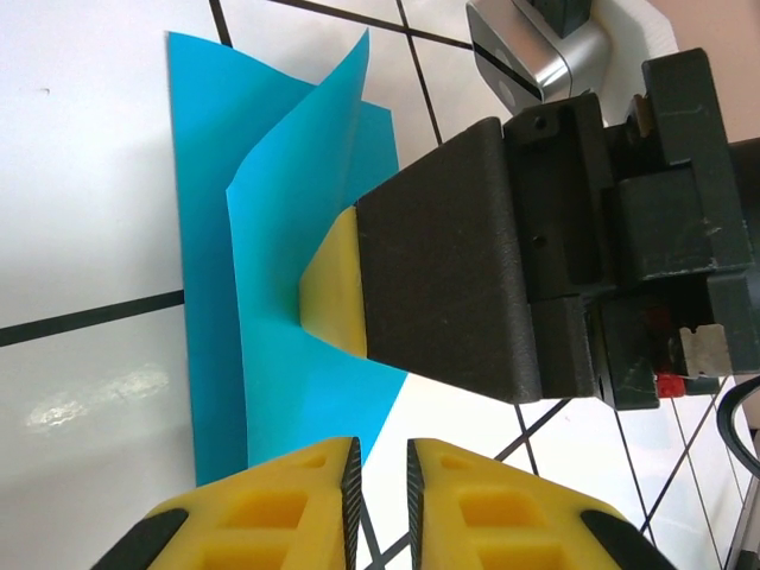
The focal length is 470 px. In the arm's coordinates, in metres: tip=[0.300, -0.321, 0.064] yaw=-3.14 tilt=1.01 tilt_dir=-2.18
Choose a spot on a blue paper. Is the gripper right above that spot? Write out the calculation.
Blue paper: at (255, 238)
Where the gripper would land: (254, 450)
Gap right in the picture ~ -0.007 m
Gap up in the picture ~ 0.061 m
Picture right, in the arm's axes = (cos(yaw), sin(yaw)) = (cos(-3.14), sin(-3.14)) = (-1.000, -0.002)
Picture up, in the arm's axes = (-sin(yaw), cos(yaw)) = (0.002, -1.000)
Move = gap right * picture right + gap up * picture up = -0.007 * (-1.000, -0.002) + 0.061 * (0.002, -1.000) = (0.007, -0.061) m
Goal = tip + move = (0.300, -0.321) + (0.007, -0.061) = (0.307, -0.382) m
Length of the move = sqrt(0.007**2 + (-0.061)**2) = 0.061 m
Lined up (within 0.02 m)? 0.061 >= 0.02, so no
